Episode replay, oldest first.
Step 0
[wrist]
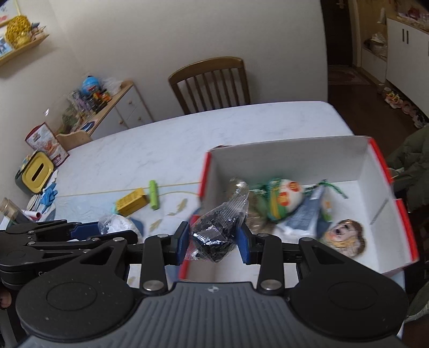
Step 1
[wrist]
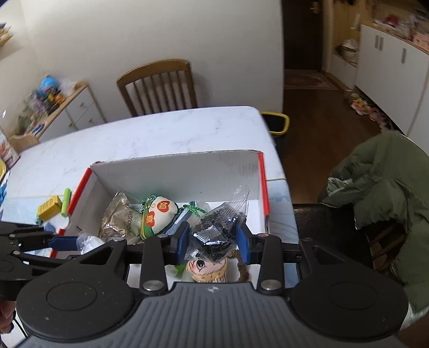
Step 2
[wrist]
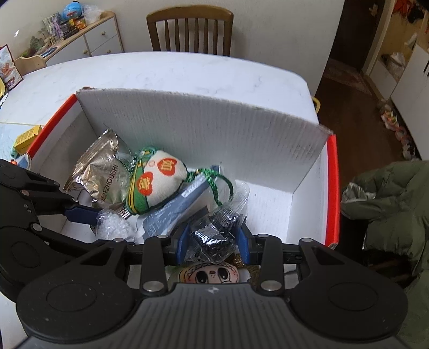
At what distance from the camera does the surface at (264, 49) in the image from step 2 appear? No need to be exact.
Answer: ~37 in.
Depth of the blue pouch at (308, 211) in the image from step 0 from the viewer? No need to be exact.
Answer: ~10 in.
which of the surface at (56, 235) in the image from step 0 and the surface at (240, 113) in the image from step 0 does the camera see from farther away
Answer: The surface at (240, 113) in the image from step 0.
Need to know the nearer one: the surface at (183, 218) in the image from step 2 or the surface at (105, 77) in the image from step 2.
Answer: The surface at (183, 218) in the image from step 2.
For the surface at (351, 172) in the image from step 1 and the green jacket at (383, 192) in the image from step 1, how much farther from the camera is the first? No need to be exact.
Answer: ~6 in.
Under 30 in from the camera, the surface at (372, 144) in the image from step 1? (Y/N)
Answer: Y.
